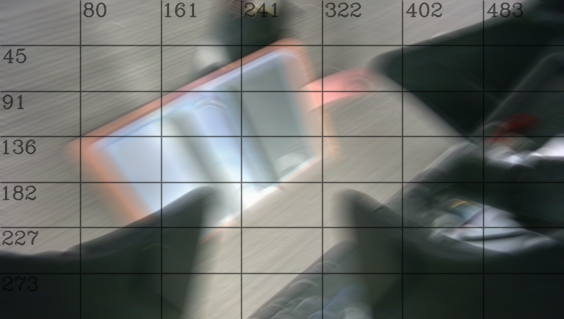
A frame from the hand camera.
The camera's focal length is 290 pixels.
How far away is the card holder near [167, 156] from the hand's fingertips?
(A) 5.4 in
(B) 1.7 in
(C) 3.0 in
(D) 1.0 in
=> C
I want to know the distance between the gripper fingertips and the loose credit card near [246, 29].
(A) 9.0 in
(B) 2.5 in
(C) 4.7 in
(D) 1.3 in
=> C
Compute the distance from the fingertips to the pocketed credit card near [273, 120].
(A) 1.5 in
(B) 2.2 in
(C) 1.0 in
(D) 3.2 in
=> D
